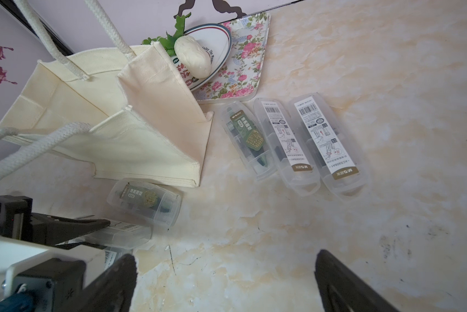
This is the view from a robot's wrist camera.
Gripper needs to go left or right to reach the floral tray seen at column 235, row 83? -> Right.
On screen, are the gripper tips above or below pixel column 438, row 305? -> Above.
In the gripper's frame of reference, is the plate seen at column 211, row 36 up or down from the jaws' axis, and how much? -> Up 0.131m.
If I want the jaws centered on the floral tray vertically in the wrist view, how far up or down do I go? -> Up 0.053m.
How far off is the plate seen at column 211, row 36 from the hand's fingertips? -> 0.425m.
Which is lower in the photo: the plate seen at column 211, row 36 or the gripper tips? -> The gripper tips.
